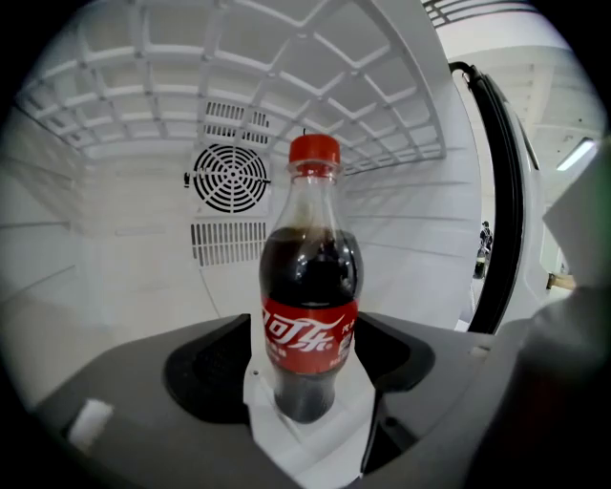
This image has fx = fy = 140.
does the fan grille @ (229, 177) sit further than 200 mm away from the lens
No.
does point (419, 251) sit further than 210 mm away from the lens
No.
does point (362, 162) sit further than 330 mm away from the lens
No.
does point (413, 276) sit further than 260 mm away from the lens
No.
does point (365, 228) sit further than 100 mm away from the lens
Yes.
does point (236, 172) sit further than 300 mm away from the lens
No.
point (249, 238) or point (311, 177) nearer to camera
point (311, 177)
